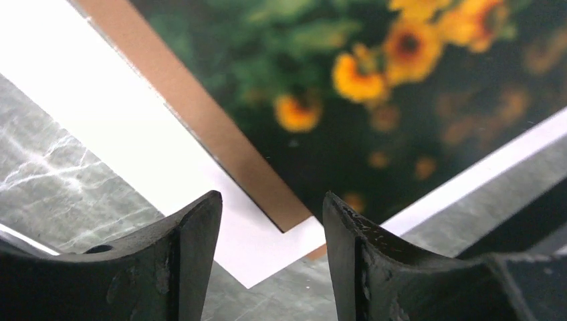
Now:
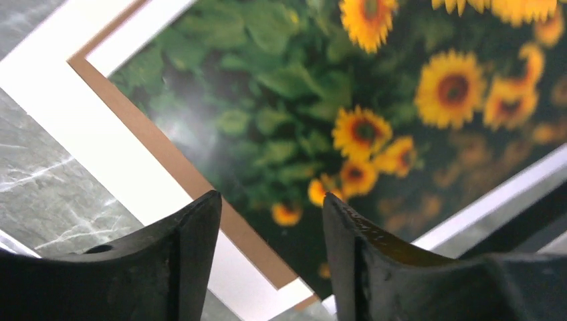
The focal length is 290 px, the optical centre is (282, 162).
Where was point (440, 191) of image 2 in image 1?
[532, 80]
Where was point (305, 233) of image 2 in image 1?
[326, 144]
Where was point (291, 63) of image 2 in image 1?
out of view
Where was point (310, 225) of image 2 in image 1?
[332, 131]
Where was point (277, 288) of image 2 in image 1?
[284, 230]
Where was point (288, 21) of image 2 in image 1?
out of view
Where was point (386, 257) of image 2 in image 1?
on the gripper
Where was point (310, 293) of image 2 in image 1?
hidden
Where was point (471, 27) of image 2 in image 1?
out of view
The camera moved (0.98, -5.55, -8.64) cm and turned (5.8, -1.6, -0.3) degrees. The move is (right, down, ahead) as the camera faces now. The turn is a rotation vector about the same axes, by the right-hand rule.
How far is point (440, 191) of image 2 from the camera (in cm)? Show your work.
In image 1: (532, 80)
Lens distortion: small
Without the rotation = (532, 80) rotated by (-5.8, 1.6, 0.3) degrees = (541, 111)
Parallax in x = 541 - 440 = 101 px
Pixels from centre = 541 - 282 = 259 px
Depth = (focal length * move right - pixels from centre * move ahead) / parallax = (290 * 0.98 - 259 * (-8.64)) / 101 = (284.2 - (-2237.76)) / 101 = 2521.96 / 101 = 25.0 cm
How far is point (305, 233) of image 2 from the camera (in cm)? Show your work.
In image 1: (326, 144)
Lens distortion: small
Without the rotation = (326, 144) rotated by (-5.8, 1.6, 0.3) degrees = (334, 174)
Parallax in y = 174 - 233 = -59 px
Pixels from centre = 174 - 162 = 12 px
Depth = (focal length * move down - pixels from centre * move ahead) / parallax = (290 * (-5.55) - 12 * (-8.64)) / (-59) = (-1609.5 - (-103.68)) / (-59) = -1505.82 / (-59) = 25.5 cm
